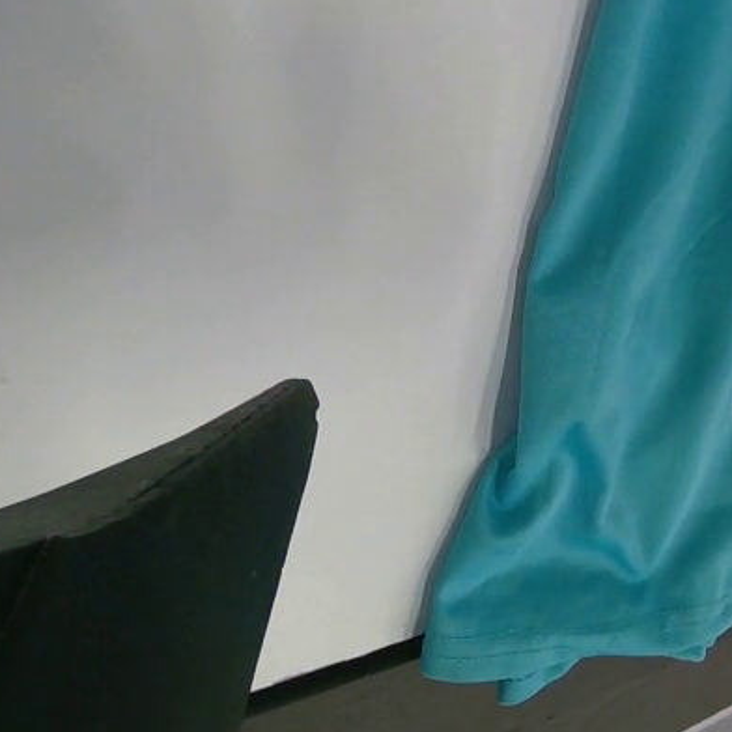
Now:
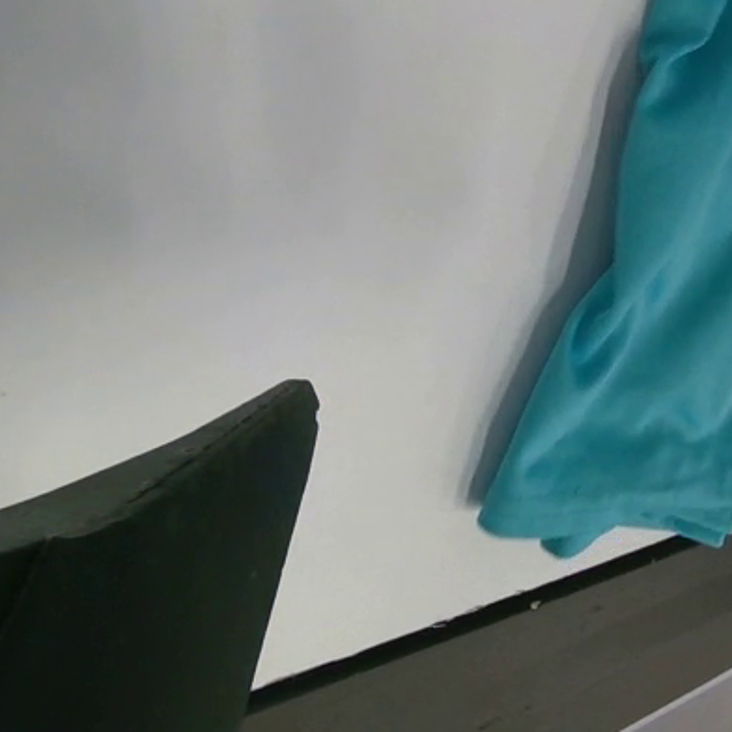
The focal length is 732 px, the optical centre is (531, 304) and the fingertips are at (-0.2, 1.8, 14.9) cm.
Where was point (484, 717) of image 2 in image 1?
[502, 729]
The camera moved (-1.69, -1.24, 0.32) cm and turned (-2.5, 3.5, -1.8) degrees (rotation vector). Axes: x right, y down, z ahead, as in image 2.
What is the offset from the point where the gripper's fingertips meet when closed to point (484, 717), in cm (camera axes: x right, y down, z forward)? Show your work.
In image 1: (502, 729)
Lens distortion: small
Corrected for the turn = (502, 729) rotated by (2.5, -3.5, 1.8) degrees = (446, 687)
Shift in x = 446 − 484 = -38 px
Pixels from centre = 446 − 531 = -85 px
Depth = (focal length × move right − pixels from centre × move ahead) ÷ shift = (732 × (-1.69) − (-85) × 0.32) ÷ (-38) = (-1237.08 − (-27.2)) ÷ (-38) = -1209.88 ÷ (-38) = 31.8 cm
Right of the camera ≈ -2.1 cm
Down from the camera ≈ 18.1 cm
Offset = (right, down, depth) − fingertips = (-2.1, 18.1, 31.8) − (-0.2, 1.8, 14.9) = (-1.9, 16.3, 16.9) cm
Is that point where the fingertips would close? no
